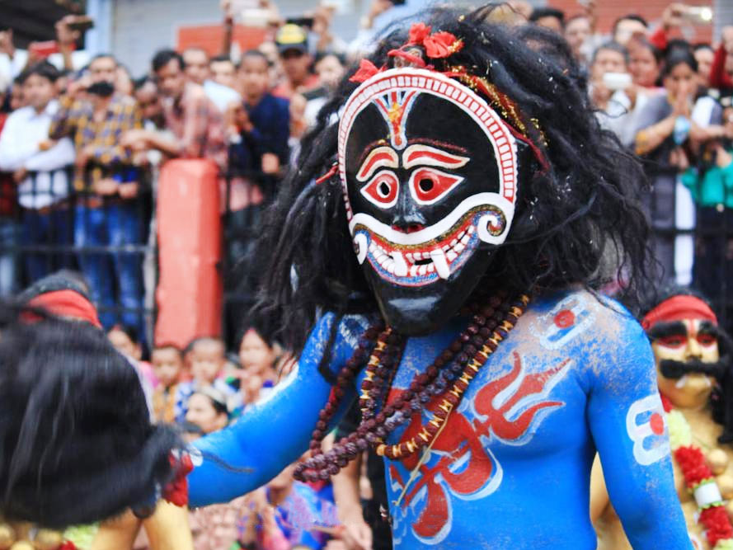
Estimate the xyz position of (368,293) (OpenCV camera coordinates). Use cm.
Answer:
(0, 5, 536)

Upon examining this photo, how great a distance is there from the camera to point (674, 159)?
497 inches

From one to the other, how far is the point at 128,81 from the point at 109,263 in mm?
1512

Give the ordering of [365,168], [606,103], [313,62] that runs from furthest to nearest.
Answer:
1. [313,62]
2. [606,103]
3. [365,168]

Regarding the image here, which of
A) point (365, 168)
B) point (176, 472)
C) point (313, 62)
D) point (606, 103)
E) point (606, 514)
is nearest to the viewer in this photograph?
point (176, 472)

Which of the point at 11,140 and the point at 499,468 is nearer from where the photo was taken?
the point at 499,468

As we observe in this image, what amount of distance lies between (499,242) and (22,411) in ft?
5.19

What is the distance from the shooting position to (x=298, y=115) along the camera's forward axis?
1350 centimetres

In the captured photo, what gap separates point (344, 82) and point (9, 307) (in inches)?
77.2

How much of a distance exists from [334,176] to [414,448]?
839 mm

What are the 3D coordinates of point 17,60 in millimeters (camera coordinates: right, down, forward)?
(-3708, -2279, 23431)

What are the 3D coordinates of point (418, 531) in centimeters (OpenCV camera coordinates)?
(11, 56, 484)

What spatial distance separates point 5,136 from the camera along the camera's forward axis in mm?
16225

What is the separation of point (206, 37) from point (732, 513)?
21.6 m

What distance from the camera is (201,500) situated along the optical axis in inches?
191

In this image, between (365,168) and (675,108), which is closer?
(365,168)

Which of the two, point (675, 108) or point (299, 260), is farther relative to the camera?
point (675, 108)

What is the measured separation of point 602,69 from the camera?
12.9 meters

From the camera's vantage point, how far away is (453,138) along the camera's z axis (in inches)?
189

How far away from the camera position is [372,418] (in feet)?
16.1

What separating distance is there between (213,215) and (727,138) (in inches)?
153

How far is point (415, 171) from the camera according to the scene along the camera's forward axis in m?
4.85

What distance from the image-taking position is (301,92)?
13.7 metres
